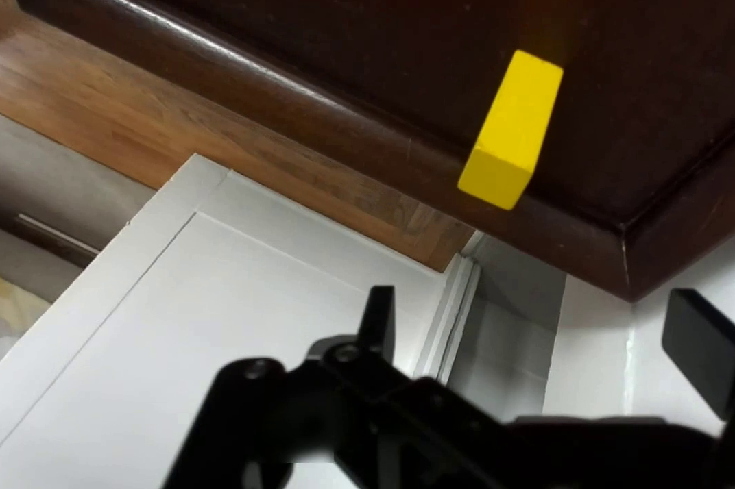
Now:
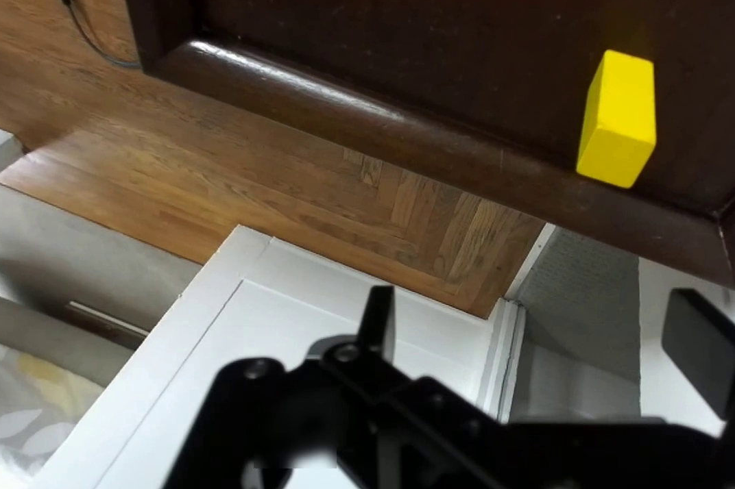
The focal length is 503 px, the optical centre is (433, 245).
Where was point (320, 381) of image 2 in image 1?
on the gripper
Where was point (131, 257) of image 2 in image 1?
[82, 175]
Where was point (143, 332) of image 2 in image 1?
[94, 251]
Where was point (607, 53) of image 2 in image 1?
[516, 54]
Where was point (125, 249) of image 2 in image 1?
[75, 166]
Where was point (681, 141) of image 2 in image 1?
[591, 153]
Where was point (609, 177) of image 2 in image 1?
[490, 197]
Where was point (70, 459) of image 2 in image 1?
[5, 379]
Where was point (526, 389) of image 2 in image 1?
[473, 345]
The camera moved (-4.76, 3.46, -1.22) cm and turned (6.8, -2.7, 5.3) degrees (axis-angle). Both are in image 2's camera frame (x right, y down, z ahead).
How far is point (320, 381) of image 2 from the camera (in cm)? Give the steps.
Same point in image 1: it moves with the camera, so can't triangulate
Depth: about 11.1 cm
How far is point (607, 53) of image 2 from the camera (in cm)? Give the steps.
Same point in image 1: (516, 54)
Lens distortion: small
Corrected for the turn = (516, 54) rotated by (-6.8, 2.7, -5.3) degrees = (522, 111)
Disparity in x = 522 - 607 = -85 px
Pixels from centre = 522 - 433 = 89 px
Depth = (focal length * move right - pixels from centre * move ahead) / disparity = (503 * (-4.76) - 89 * (-1.22)) / (-85) = (-2394.28 - (-108.58)) / (-85) = -2285.7 / (-85) = 26.9 cm
